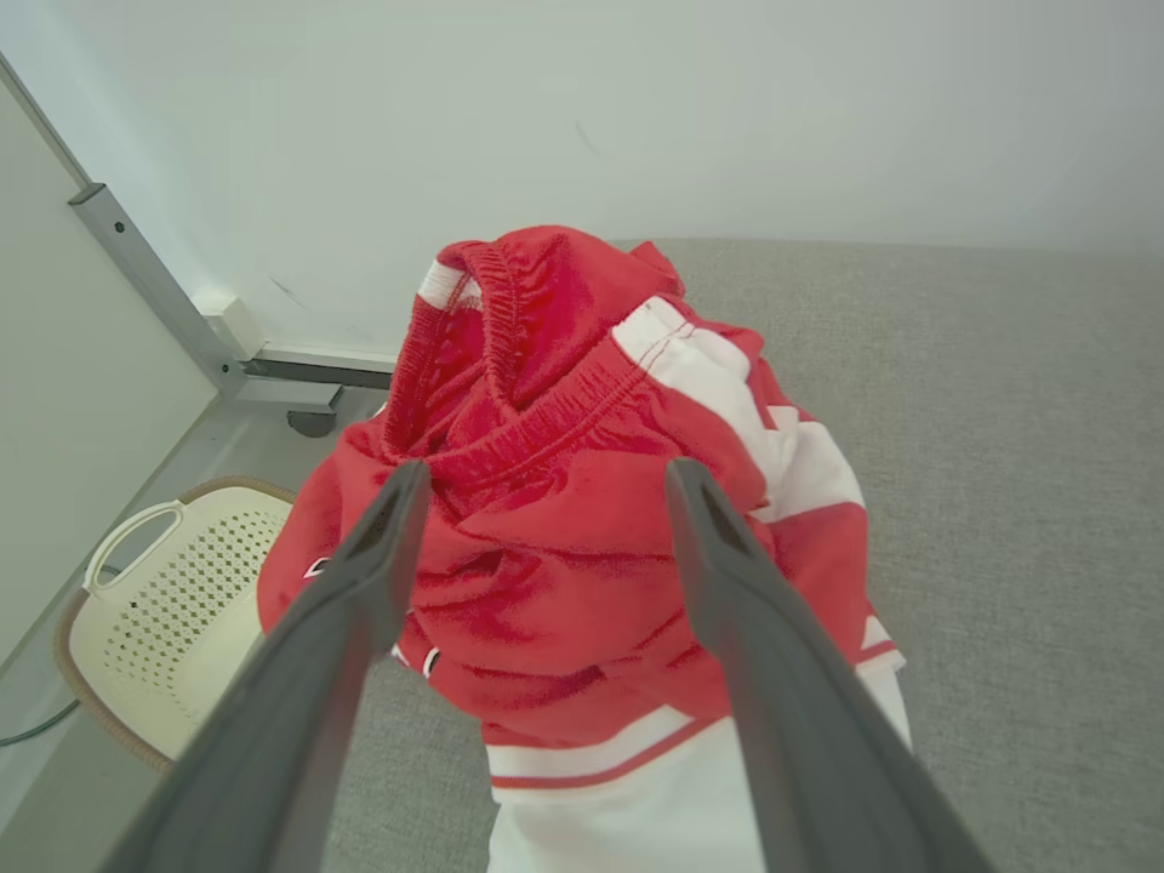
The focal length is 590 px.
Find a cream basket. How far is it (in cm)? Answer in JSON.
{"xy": [165, 594], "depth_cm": 63.1}
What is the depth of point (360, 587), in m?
0.077
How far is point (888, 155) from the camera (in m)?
0.457
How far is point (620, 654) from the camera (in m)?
0.168
